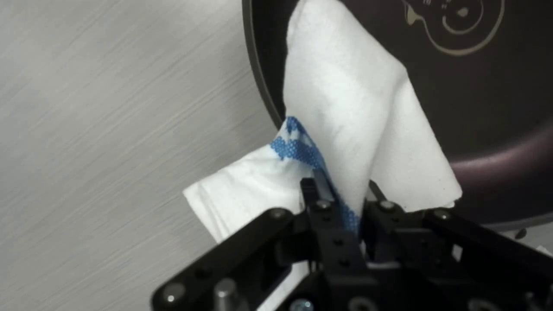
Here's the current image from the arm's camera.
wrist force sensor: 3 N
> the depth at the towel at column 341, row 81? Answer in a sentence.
Measured from the camera, the towel at column 341, row 81 is 0.154 m away.
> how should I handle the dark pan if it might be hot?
Grab it by the handle and keep clear of the metal body until it has cooled.
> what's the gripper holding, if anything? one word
cloth
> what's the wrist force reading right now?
3 N
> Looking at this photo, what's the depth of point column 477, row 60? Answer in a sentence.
The picture puts point column 477, row 60 at a depth of 0.245 m.
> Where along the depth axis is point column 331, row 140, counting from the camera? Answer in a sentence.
In camera coordinates, point column 331, row 140 has a depth of 0.155 m.
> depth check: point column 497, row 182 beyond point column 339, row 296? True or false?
True.
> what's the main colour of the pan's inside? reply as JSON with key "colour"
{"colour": "black"}
